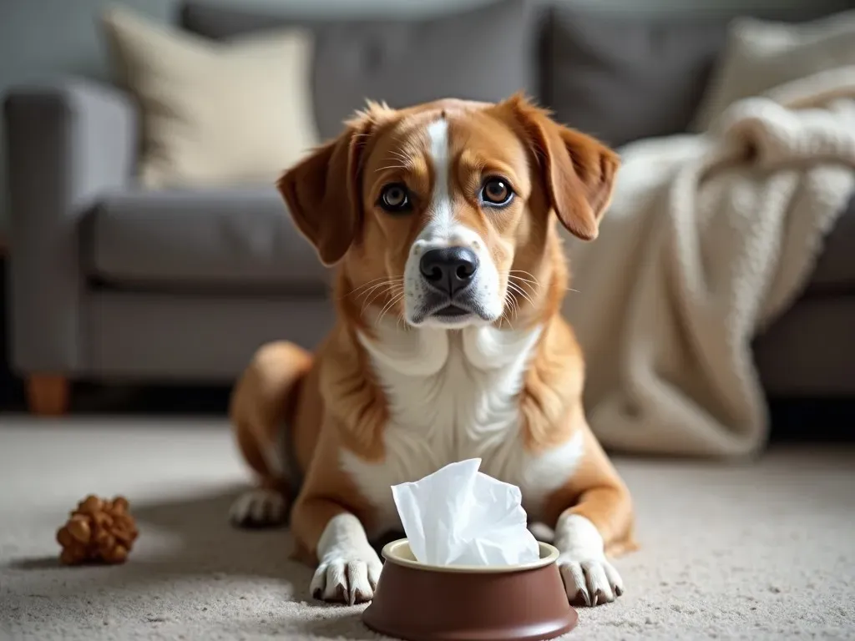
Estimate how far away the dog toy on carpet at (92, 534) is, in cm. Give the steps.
Endpoints: (56, 532), (139, 532)
Actual span ≈ 13.1 cm
Span in the image = 139 - 56 = 83 px
Focal length ≈ 1040 px
Depth = focal length * actual span / span in the image = 1040 * 13.1 / 83 = 164.1 cm
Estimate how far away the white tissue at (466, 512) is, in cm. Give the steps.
Endpoints: (397, 512), (526, 512)
Actual span ≈ 15.9 cm
Span in the image = 526 - 397 = 129 px
Depth = focal length * actual span / span in the image = 1040 * 15.9 / 129 = 128.2 cm
